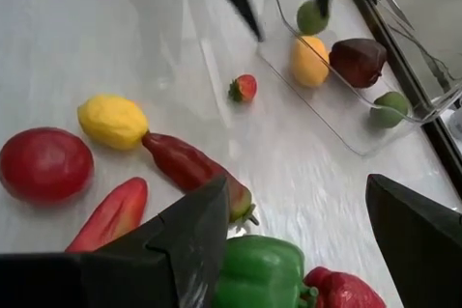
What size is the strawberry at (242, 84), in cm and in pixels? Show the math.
Actual size ≈ 3.3 cm
Endpoints: (242, 74), (242, 101)
Size in pixels = 101 − 74 = 27 px
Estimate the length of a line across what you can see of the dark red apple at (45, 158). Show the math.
Actual size ≈ 6.2 cm
Endpoints: (45, 127), (45, 204)
Size in pixels = 204 − 127 = 77 px
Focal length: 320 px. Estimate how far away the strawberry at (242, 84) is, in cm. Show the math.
Distance from the camera = focal length × actual size / size in pixels = 320 × 3.3 / 27 = 39.1 cm
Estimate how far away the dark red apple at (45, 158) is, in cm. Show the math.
Distance from the camera = focal length × actual size / size in pixels = 320 × 6.2 / 77 = 25.8 cm
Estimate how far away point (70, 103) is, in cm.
34.0
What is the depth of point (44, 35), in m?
0.377
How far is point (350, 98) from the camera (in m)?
0.455
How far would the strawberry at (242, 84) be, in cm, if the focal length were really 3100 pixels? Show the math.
Distance from the camera = focal length × actual size / size in pixels = 3100 × 3.3 / 27 = 378.9 cm
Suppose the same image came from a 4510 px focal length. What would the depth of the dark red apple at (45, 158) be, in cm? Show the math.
Distance from the camera = focal length × actual size / size in pixels = 4510 × 6.2 / 77 = 363.1 cm
